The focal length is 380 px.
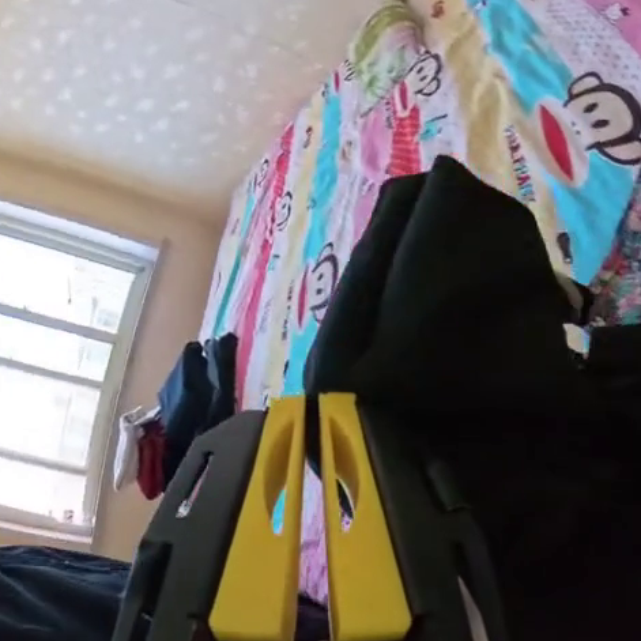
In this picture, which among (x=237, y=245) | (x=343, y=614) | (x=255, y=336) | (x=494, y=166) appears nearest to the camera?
(x=343, y=614)

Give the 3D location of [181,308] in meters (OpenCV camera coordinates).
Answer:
(-0.735, -0.084, 1.969)

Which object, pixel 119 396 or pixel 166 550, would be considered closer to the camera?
pixel 166 550

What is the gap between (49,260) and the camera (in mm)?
1888

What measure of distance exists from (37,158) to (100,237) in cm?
59.7

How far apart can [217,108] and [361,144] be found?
0.867 m

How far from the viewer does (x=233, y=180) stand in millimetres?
1836

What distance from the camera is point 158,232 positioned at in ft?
6.608

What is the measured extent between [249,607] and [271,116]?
1658 millimetres

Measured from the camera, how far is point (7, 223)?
1742 mm

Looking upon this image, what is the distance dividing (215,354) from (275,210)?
510 millimetres

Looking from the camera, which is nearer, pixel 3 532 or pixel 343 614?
pixel 343 614

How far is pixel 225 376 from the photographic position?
1062 mm

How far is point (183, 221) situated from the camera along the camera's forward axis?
6.901 ft

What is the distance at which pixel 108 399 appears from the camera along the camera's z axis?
1784 millimetres

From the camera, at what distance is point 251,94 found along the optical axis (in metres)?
1.358

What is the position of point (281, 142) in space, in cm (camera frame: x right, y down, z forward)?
(-14.8, -71.0, 145.6)

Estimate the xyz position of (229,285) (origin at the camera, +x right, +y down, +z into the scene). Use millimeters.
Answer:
(-341, -141, 1430)

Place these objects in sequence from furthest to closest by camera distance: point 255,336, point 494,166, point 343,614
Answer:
point 255,336 → point 494,166 → point 343,614

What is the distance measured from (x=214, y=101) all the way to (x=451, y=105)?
1123 millimetres

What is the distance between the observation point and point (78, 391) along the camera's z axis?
5.798 ft

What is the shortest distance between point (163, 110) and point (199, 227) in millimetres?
782

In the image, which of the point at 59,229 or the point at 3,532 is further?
the point at 59,229
